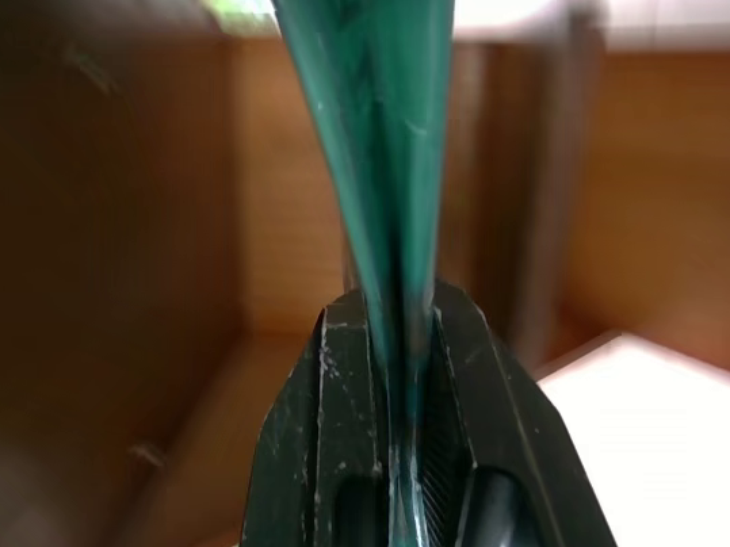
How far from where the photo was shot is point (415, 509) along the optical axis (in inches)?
3.10

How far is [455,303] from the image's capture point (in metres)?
0.08

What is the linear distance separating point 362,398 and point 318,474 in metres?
0.01

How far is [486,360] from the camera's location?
0.07 metres

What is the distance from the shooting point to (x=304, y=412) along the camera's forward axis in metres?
0.06

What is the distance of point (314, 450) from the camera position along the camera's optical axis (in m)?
0.06

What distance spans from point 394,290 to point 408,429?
0.78 inches

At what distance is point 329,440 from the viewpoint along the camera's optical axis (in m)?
0.06

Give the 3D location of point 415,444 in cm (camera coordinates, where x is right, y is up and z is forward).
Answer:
(0.7, -2.4, 7.4)

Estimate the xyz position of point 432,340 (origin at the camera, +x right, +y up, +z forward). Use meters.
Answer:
(0.009, -0.009, 0.073)

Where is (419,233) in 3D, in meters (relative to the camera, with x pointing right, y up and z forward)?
(0.007, 0.005, 0.068)

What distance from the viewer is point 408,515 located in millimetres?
80

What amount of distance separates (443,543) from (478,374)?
2.2cm

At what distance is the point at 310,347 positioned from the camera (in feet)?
0.24

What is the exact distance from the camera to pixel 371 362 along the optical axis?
69 mm
